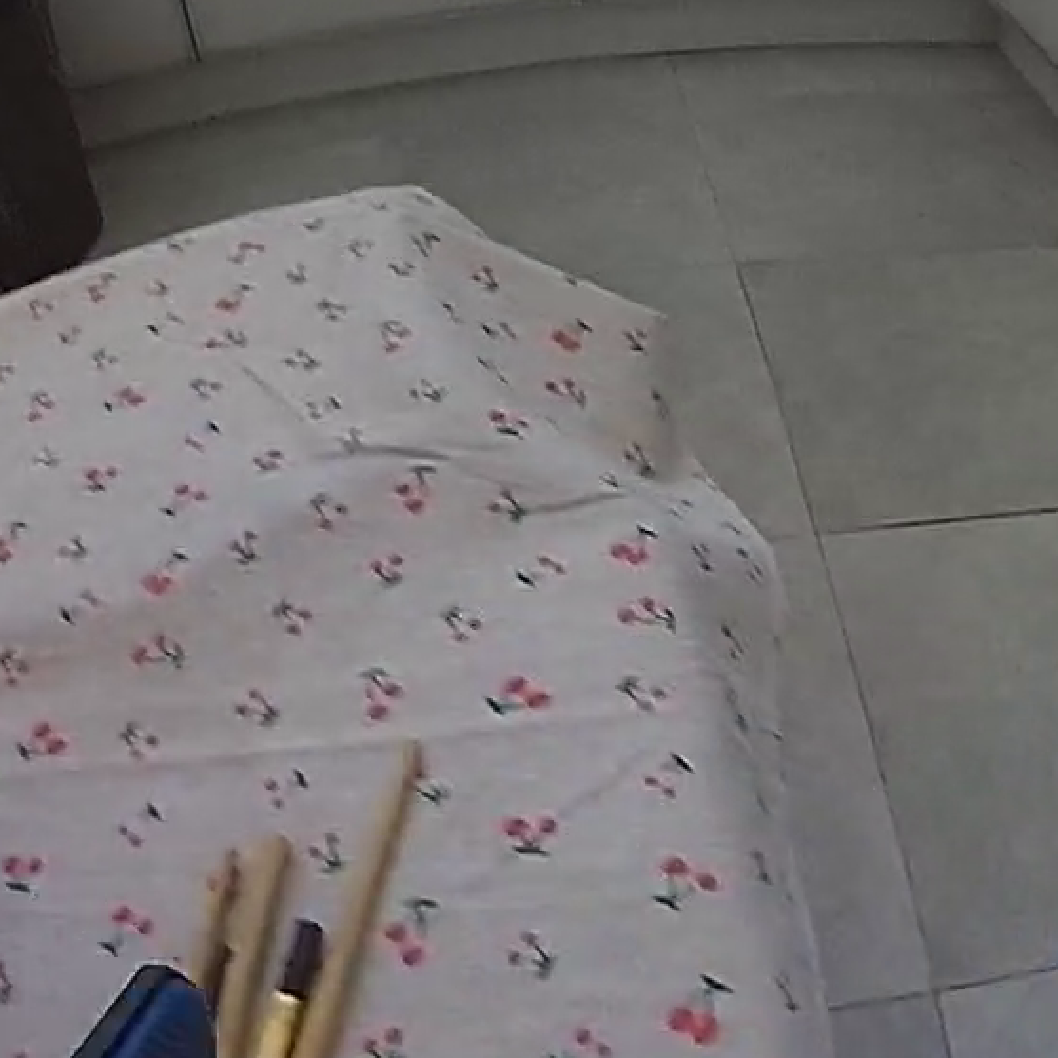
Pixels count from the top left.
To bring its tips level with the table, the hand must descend 5.7 inches.
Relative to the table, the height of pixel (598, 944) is 0.0 inches.
